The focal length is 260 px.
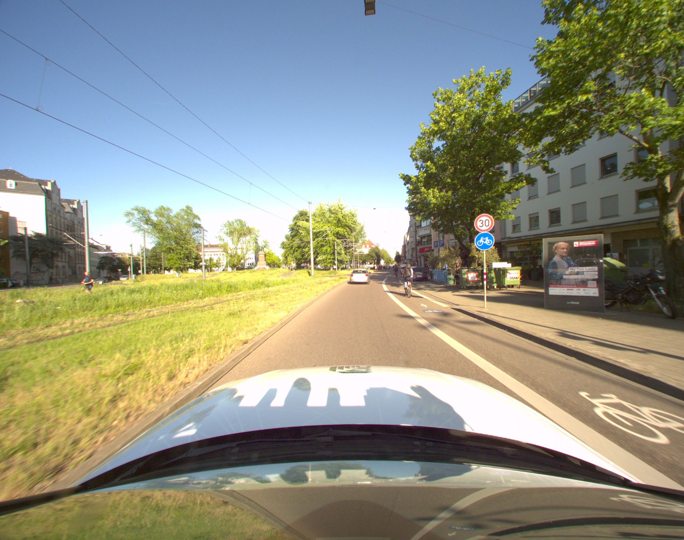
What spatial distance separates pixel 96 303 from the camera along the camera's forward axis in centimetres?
1036

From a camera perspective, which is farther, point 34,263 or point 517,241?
point 34,263

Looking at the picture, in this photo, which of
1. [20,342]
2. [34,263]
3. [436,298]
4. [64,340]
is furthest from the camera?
[34,263]

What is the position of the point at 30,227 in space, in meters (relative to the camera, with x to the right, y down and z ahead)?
(-70.60, -8.92, 57.14)

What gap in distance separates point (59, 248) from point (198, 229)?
94.5 feet

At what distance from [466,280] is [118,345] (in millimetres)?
15685

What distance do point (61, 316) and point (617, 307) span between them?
59.6ft

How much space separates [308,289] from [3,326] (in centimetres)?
1257

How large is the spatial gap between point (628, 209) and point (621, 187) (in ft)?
5.33

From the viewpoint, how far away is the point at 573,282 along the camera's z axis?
26.5 feet

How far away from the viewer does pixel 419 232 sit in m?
56.3

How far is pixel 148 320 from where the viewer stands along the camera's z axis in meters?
7.31

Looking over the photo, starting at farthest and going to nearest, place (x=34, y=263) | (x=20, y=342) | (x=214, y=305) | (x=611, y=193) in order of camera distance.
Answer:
(x=34, y=263) → (x=611, y=193) → (x=214, y=305) → (x=20, y=342)

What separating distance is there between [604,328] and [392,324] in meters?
4.71

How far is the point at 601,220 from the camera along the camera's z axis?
1918cm

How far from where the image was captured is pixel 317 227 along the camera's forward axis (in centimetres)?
5354

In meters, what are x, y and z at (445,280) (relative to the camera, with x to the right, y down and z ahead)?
(7.87, 0.95, 20.42)

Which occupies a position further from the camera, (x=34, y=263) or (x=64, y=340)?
(x=34, y=263)

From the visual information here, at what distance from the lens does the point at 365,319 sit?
24.8 ft

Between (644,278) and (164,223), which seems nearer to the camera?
(644,278)

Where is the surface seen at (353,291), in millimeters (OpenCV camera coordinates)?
(446, 1463, 16435)

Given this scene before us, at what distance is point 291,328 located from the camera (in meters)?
6.59

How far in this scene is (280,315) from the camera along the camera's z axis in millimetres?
7370
